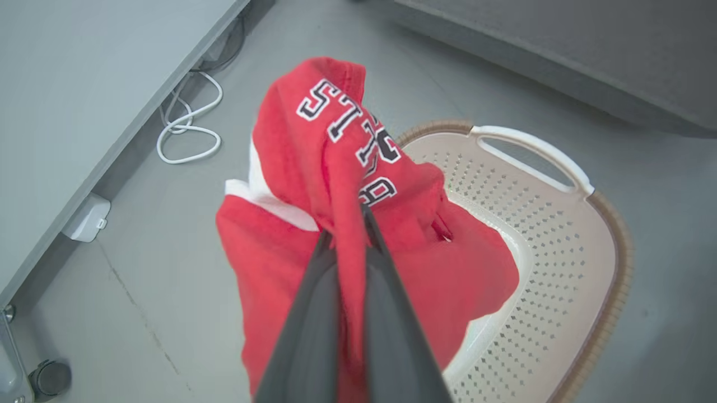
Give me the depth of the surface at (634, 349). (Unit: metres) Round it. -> 0.30 m
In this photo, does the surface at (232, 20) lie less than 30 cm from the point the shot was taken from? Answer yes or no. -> No
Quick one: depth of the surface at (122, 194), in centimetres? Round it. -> 55 cm
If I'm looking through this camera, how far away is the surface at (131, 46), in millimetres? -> 428 mm
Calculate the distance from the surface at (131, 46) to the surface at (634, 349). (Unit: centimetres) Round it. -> 83 cm
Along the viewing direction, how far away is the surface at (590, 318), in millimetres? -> 210 mm
